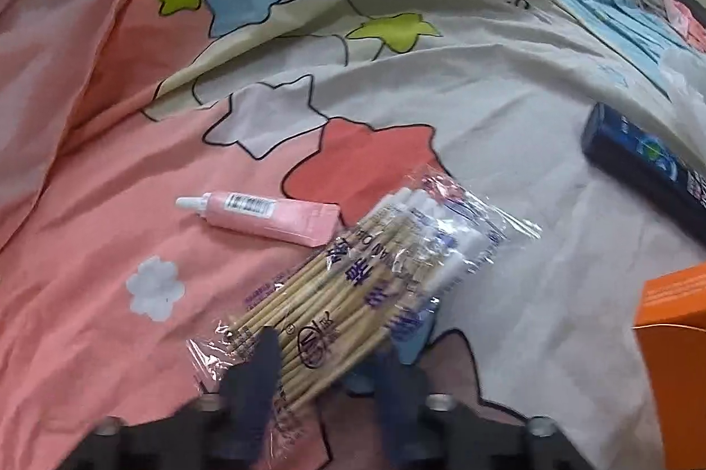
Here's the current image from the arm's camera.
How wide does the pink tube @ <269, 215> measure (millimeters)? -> around 18 mm
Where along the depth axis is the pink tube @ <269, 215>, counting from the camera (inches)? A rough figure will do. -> around 6 in
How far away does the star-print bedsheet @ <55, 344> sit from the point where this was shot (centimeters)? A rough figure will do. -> around 13 cm
